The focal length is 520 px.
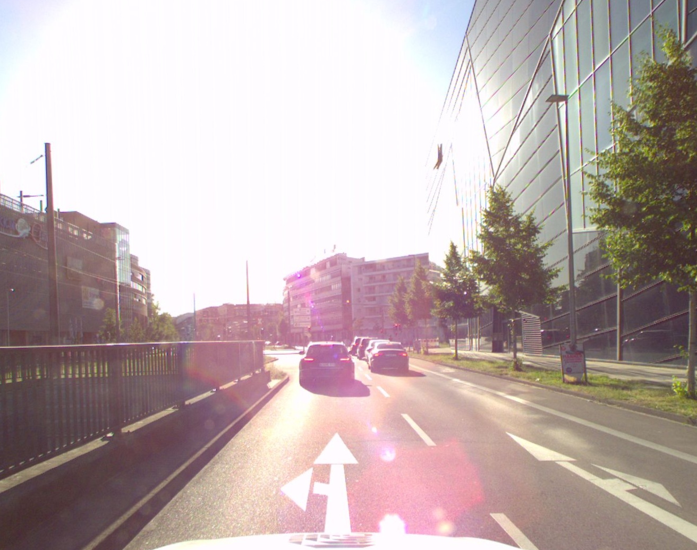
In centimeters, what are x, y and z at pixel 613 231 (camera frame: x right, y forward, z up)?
(611, 1251, 94)

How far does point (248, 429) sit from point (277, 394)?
5.55 metres

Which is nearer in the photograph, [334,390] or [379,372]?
[334,390]

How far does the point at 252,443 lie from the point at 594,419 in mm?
6421

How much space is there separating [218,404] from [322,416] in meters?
2.04

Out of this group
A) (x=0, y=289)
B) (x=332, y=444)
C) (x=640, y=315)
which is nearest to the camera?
(x=332, y=444)

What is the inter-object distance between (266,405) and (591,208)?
830 cm

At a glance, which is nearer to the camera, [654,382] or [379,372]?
[654,382]

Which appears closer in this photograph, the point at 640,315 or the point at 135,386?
the point at 135,386

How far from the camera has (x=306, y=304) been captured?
190 ft

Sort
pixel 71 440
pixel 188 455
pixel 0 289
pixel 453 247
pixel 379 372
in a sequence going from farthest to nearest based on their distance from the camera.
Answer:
pixel 0 289 → pixel 453 247 → pixel 379 372 → pixel 188 455 → pixel 71 440

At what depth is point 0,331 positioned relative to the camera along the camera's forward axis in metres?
68.8

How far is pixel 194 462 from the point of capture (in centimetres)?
576

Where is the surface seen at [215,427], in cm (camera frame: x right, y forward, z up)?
(-216, 800, -243)

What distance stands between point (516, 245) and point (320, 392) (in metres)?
10.7

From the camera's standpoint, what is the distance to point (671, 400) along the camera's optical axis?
10881mm

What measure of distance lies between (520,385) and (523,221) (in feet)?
24.0

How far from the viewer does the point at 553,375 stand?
1759cm

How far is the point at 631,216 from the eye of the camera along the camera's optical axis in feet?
37.0

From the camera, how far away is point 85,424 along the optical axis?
4.65 m

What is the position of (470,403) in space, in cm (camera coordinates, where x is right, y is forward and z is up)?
(279, 1181, -296)

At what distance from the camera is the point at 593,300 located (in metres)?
23.9

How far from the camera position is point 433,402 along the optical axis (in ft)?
40.1
